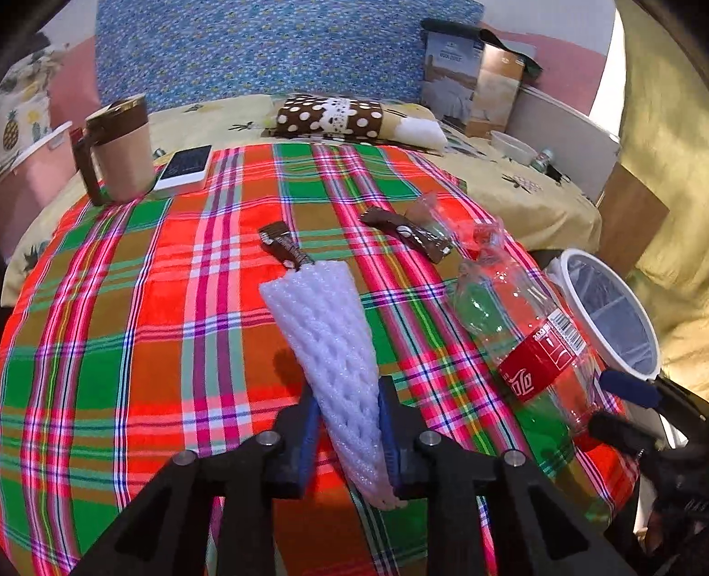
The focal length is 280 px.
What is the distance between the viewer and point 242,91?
38.97 inches

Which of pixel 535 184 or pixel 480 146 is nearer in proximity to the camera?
pixel 535 184

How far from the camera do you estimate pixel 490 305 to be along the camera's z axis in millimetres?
157

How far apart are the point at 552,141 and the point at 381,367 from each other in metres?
1.40

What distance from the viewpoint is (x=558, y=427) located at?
5.69 inches

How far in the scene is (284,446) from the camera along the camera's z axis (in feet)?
0.23

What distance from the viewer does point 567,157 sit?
2.907 feet

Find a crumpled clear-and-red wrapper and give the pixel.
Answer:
(473, 228)

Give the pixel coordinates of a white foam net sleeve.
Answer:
[327,338]

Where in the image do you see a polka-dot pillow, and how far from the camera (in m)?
[332, 116], 0.640 m

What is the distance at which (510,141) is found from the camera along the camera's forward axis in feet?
3.42

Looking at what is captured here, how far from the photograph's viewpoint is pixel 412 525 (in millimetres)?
100

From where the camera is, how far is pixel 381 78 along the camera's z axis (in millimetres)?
1144

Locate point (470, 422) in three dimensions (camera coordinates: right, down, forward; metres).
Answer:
(0.071, 0.080, 0.147)

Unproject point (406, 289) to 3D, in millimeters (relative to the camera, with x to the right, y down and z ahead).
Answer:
(40, 1, 217)

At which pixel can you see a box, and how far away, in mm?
[468, 82], 910 mm

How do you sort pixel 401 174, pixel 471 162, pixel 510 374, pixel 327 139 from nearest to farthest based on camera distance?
1. pixel 510 374
2. pixel 401 174
3. pixel 327 139
4. pixel 471 162

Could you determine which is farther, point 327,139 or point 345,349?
point 327,139

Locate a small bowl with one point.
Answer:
(512, 146)

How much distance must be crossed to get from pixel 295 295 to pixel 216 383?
87mm

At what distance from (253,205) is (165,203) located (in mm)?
112

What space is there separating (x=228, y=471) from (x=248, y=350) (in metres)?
0.11

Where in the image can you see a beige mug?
(121, 150)
